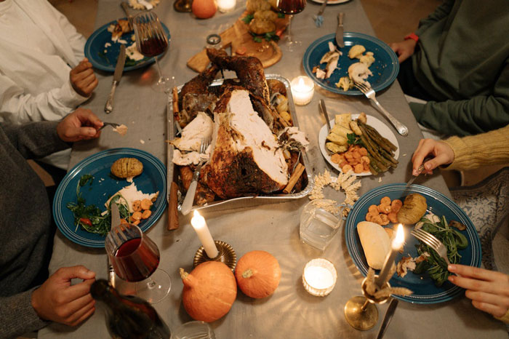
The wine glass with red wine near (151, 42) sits 96.9 centimeters from the camera.
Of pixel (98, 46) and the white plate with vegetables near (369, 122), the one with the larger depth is pixel (98, 46).
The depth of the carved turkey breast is 77.3 centimeters.
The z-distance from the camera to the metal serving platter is 79.4 centimeters.
